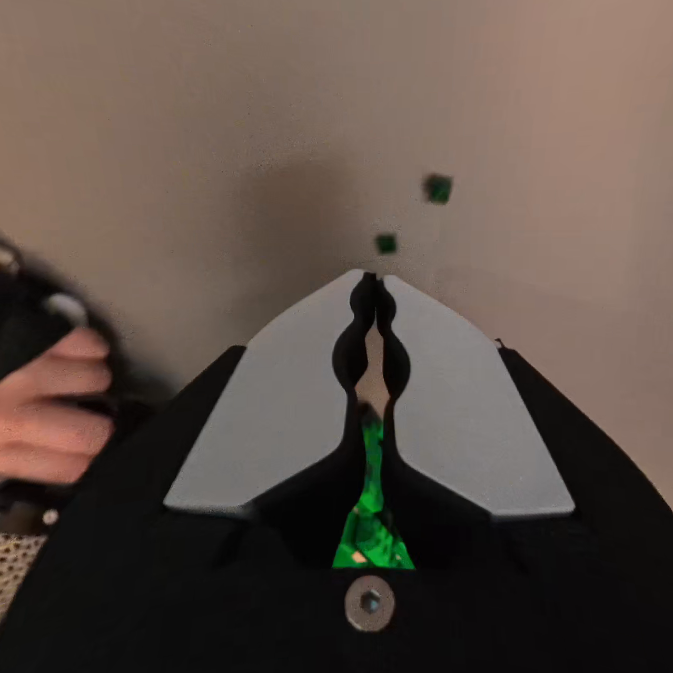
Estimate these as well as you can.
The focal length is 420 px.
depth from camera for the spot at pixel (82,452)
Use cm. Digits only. 23.0
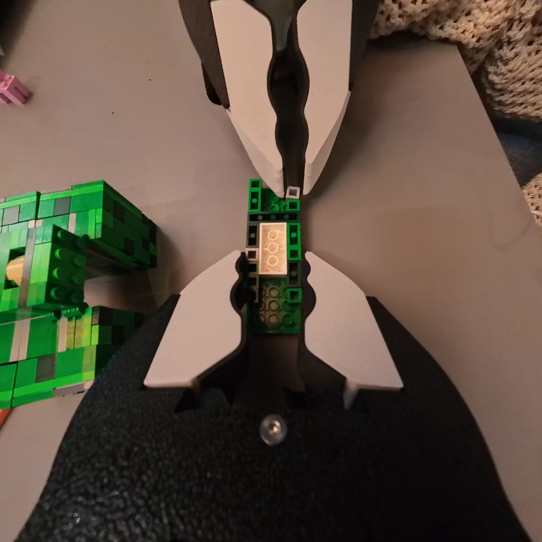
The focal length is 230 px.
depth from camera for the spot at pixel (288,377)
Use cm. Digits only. 12.9
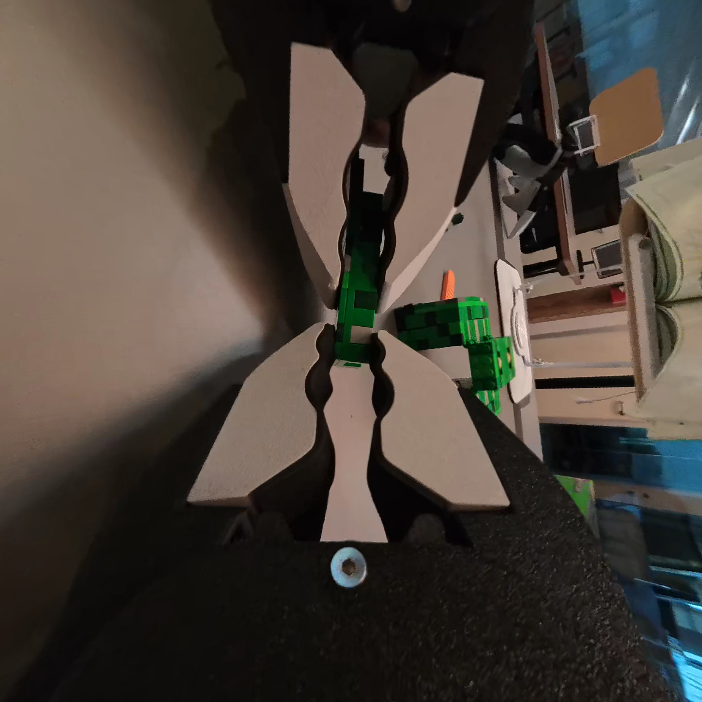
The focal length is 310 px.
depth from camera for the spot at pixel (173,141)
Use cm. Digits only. 12.1
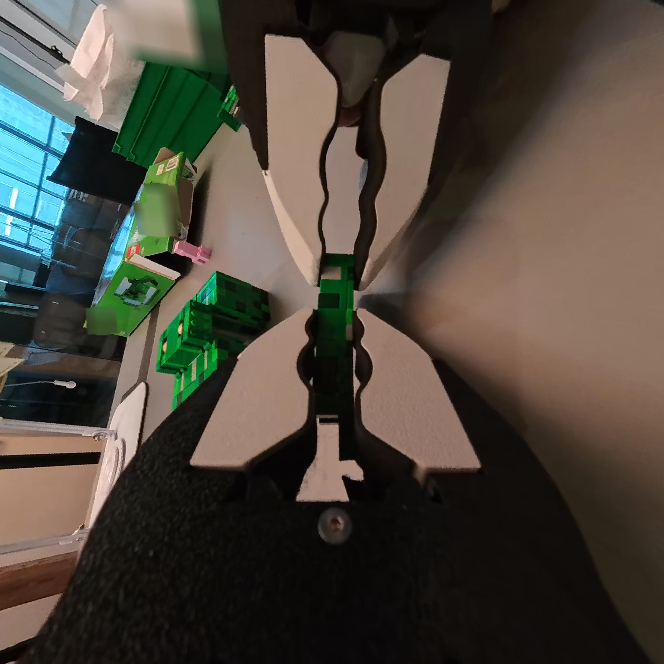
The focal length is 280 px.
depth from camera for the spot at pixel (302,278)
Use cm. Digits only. 22.1
